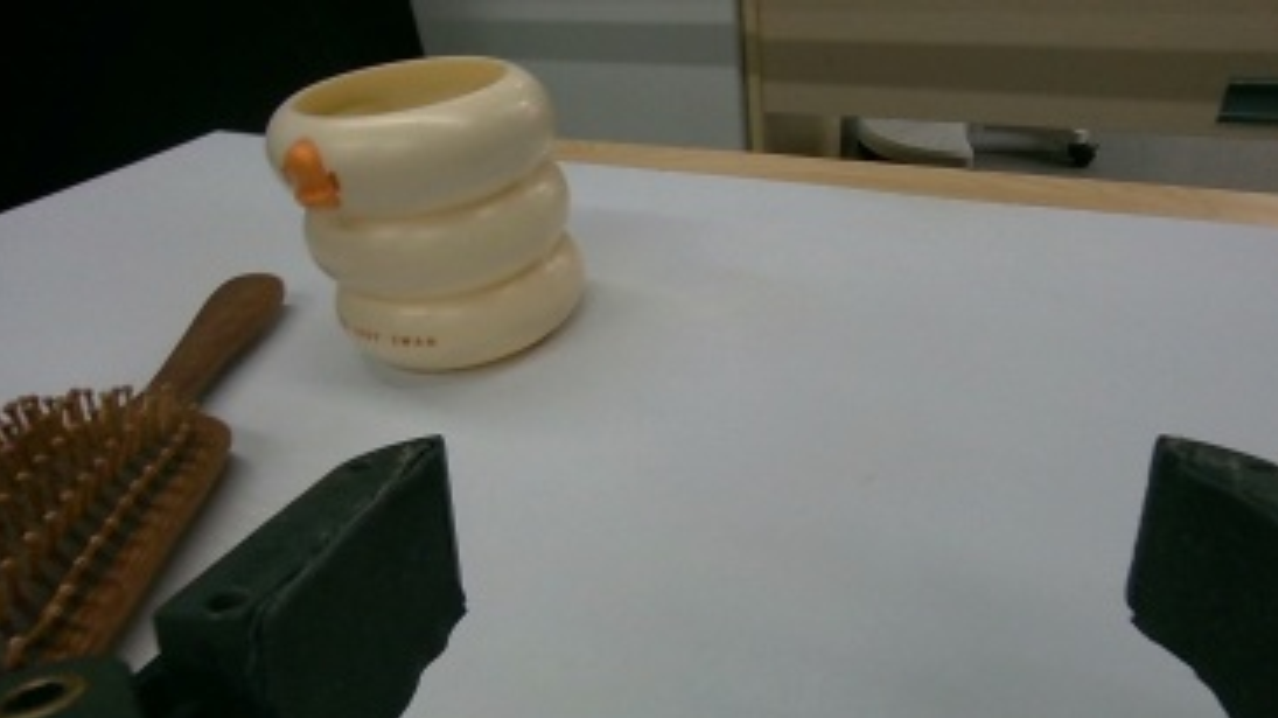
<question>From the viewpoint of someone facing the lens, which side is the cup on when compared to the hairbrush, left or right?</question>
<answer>left</answer>
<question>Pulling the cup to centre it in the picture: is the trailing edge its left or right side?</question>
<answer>left</answer>
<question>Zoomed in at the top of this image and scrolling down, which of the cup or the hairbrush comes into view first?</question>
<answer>the cup</answer>
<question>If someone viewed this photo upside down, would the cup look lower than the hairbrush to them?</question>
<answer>yes</answer>
